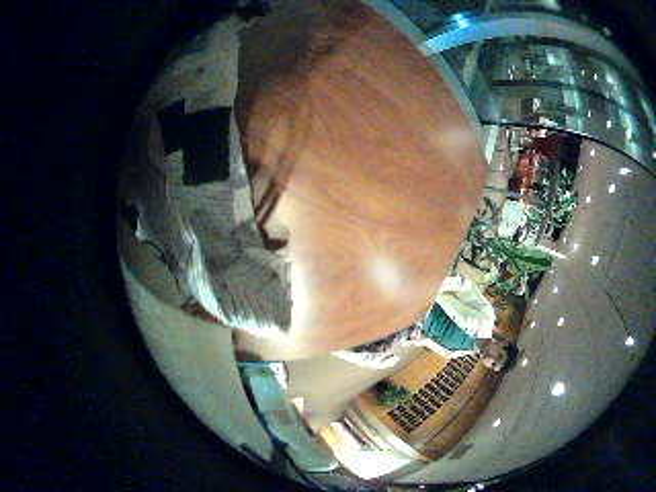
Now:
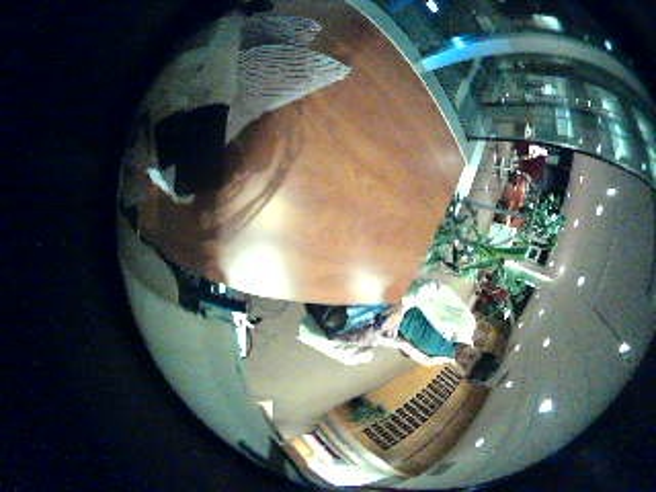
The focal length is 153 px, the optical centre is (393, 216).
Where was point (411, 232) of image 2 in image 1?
[434, 262]
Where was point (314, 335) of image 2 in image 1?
[343, 350]
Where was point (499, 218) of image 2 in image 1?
[511, 197]
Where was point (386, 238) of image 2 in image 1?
[410, 279]
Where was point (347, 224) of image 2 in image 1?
[368, 285]
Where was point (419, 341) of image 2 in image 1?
[441, 337]
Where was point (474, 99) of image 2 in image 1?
[484, 78]
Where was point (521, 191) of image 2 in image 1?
[533, 165]
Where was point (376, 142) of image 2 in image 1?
[390, 185]
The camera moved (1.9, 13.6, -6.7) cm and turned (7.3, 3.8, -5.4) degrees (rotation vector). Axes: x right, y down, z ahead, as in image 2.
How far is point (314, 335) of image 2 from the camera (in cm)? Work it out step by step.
In image 1: (343, 350)
Lens distortion: too large to triangulate
Estimated depth: about 49.6 cm
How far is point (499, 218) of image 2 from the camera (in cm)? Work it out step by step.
In image 1: (511, 197)
Lens distortion: too large to triangulate
Estimated depth: about 386.1 cm
